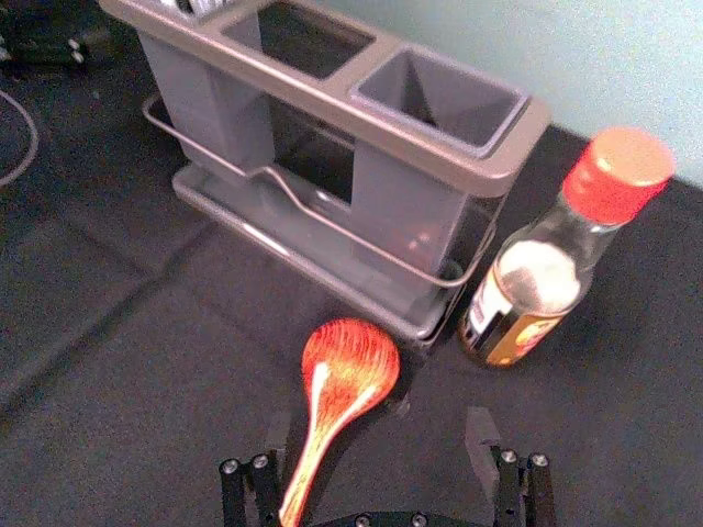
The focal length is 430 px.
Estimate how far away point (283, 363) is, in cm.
28.7
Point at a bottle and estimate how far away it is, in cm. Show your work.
Position in the image: (540, 273)
Opposite edges: (534, 222), (592, 272)
Size in pixels = √((592 − 534)² + (272 − 222)²) = 77 px
Actual size ≈ 3.5 cm
Distance = focal length × actual size / size in pixels = 430 × 3.5 / 77 = 19.5 cm
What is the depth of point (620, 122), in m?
0.670
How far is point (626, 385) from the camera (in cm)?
29.0
